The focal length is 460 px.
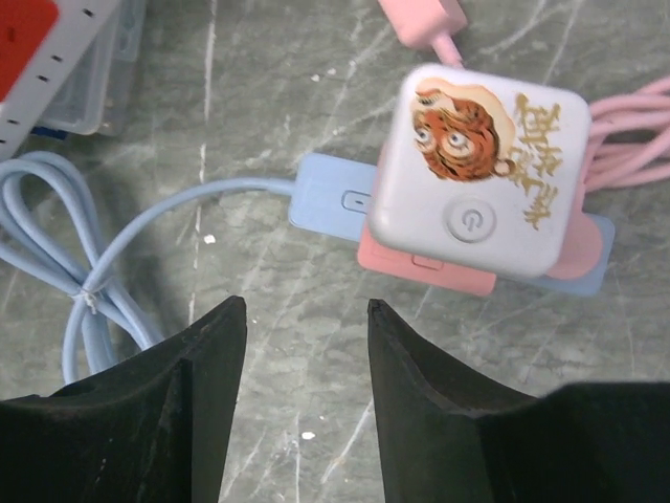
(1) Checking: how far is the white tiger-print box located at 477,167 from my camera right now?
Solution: 13.1 centimetres
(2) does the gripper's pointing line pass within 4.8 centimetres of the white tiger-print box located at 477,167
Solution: nope
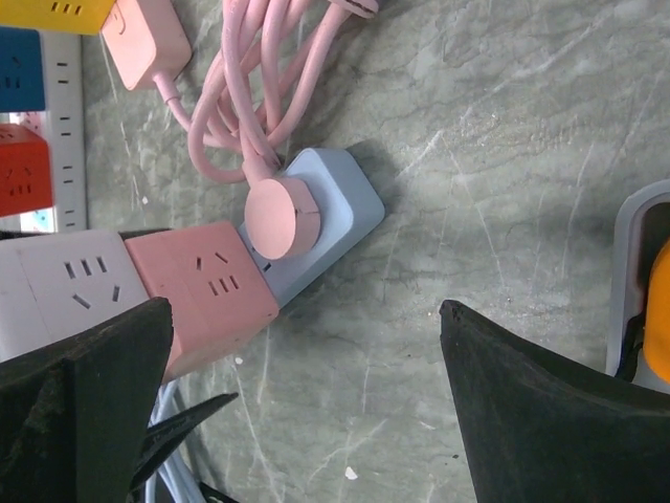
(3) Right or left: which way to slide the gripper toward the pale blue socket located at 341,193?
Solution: right
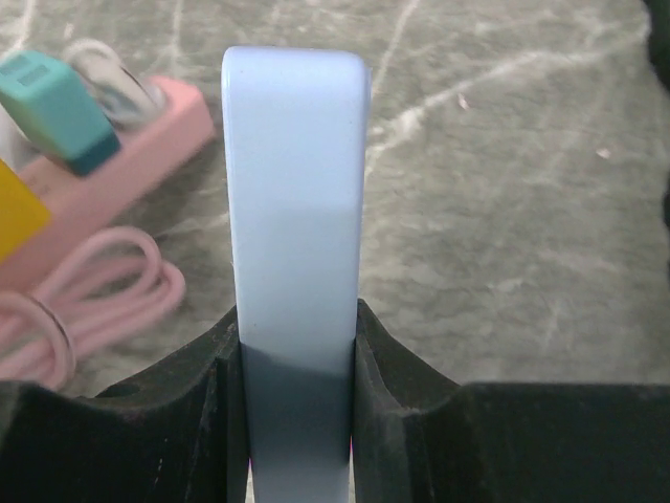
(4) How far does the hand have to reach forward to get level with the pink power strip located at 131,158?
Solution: 9.6 centimetres
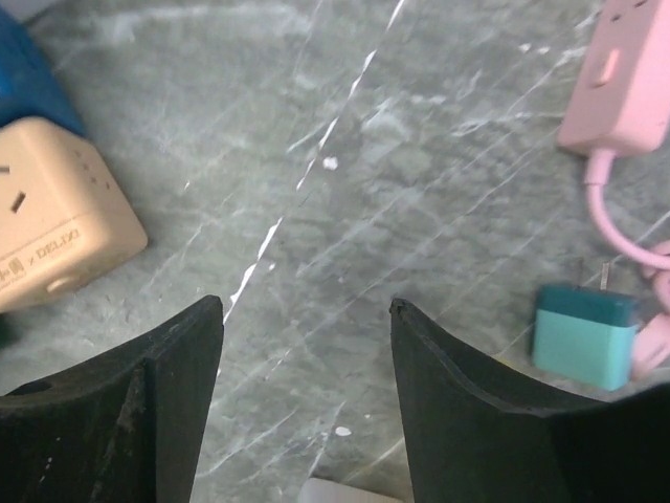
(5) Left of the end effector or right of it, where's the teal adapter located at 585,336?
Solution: right
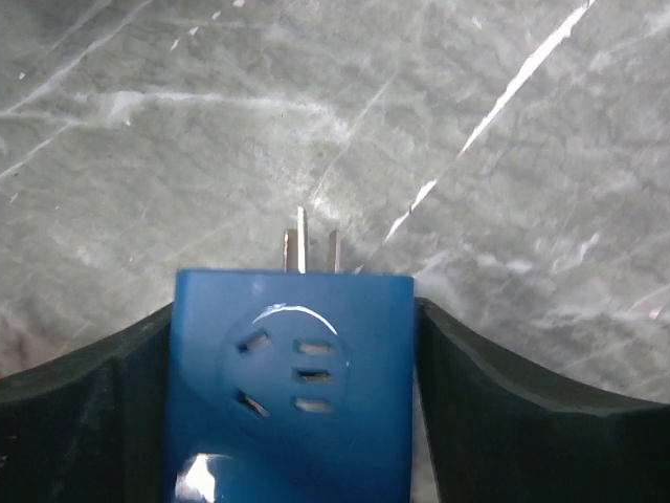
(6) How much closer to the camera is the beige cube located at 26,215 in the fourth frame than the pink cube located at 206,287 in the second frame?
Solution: 4.4 centimetres
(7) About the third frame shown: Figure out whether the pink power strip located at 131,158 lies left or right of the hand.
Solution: left
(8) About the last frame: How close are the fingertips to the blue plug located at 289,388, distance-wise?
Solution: 4.8 centimetres
